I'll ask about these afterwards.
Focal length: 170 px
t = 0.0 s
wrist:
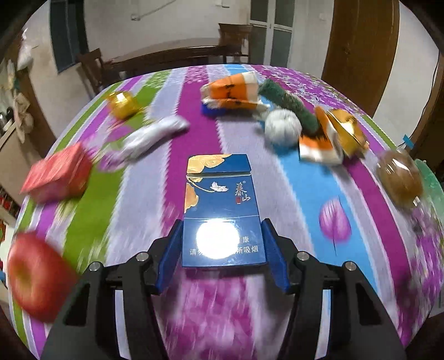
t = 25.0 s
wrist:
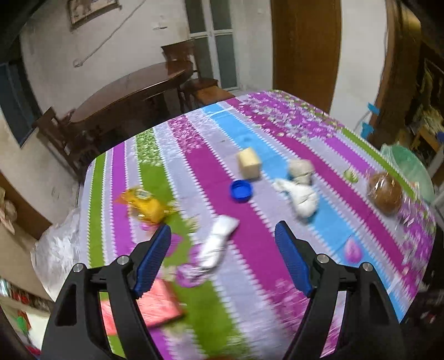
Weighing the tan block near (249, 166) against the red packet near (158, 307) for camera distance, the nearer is the red packet.
